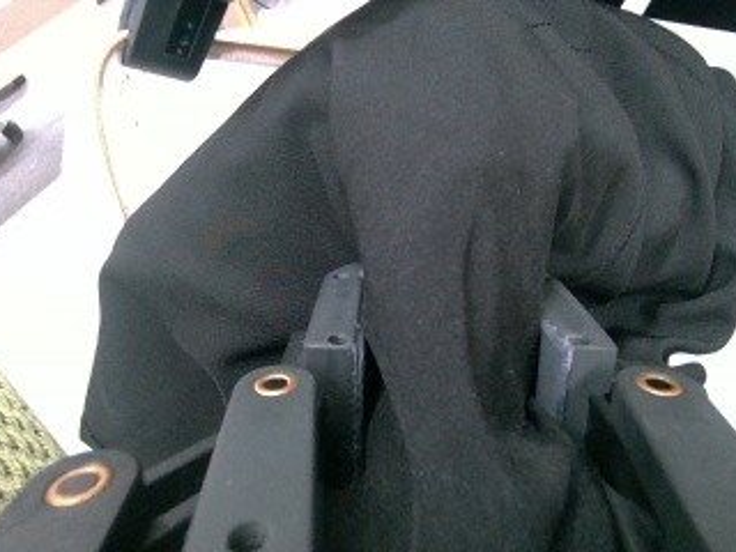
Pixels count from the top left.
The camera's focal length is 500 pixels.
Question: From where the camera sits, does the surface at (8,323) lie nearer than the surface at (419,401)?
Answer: no

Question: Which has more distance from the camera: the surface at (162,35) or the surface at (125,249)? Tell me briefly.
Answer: The farther one is the surface at (162,35).

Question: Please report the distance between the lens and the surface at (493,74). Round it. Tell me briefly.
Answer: The camera is 9 cm from the surface at (493,74).

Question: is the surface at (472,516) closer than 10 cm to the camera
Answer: yes

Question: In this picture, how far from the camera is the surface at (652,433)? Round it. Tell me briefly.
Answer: Roughly 6 cm from the viewpoint.

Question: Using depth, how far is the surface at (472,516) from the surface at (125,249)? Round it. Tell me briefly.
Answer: Around 9 cm, point to point.

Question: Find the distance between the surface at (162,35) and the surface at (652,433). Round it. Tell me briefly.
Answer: About 18 cm.

